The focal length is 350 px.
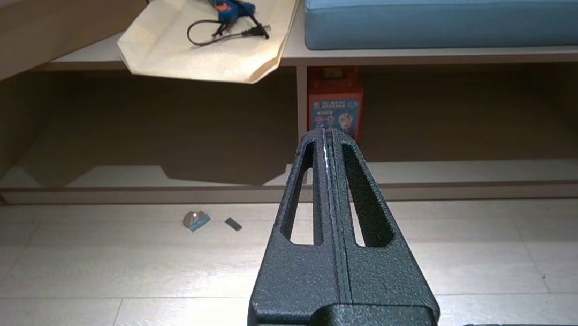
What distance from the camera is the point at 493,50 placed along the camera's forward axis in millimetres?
626

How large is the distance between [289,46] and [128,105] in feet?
2.23

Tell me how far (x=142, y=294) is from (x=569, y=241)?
100.4 centimetres

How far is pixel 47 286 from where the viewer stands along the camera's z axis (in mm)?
798

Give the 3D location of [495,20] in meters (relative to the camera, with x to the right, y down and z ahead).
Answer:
(0.364, -0.251, 0.597)

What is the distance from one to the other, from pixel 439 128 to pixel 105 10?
879 millimetres

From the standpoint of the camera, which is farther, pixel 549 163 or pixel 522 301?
pixel 549 163

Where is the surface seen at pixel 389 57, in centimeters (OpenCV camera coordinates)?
(18.5, -19.4, 62.8)

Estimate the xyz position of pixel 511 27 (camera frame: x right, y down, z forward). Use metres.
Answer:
(0.399, -0.243, 0.604)

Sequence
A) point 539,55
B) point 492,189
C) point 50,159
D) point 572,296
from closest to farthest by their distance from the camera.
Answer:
point 539,55 → point 572,296 → point 492,189 → point 50,159

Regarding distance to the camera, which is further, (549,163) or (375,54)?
(549,163)

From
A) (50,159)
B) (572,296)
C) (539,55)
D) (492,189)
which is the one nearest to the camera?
(539,55)

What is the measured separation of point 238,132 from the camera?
3.296ft

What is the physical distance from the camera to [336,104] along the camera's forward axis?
2.754ft

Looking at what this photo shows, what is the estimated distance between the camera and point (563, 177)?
2.814 feet

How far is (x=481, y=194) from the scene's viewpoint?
0.89 meters

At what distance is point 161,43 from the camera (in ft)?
2.21

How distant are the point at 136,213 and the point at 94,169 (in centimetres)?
16.7

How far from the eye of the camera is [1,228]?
3.001 feet

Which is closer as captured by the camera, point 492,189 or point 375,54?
point 375,54

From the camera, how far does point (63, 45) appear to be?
65.9cm

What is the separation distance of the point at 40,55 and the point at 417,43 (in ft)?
2.27

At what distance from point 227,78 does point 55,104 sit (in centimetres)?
81.7
